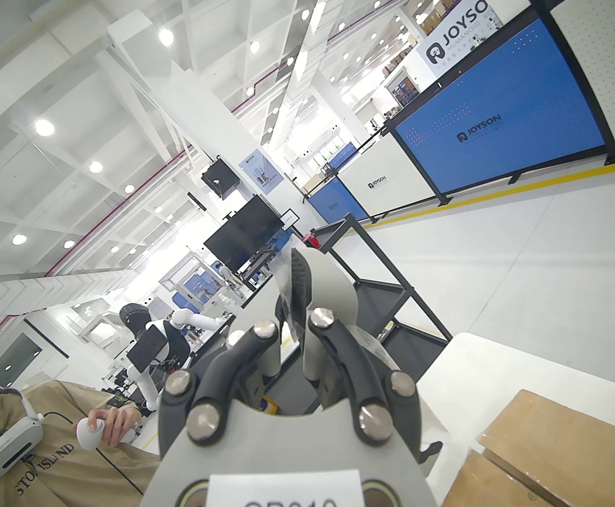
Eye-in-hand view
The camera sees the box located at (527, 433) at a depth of twenty-nine centimetres.
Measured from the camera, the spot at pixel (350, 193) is three hundred sixty-five centimetres away.
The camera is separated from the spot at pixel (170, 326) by one hundred forty-seven centimetres.
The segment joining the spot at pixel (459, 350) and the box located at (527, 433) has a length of thirty-eight centimetres.
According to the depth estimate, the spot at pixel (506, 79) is one hundred fifty-one centimetres from the camera.
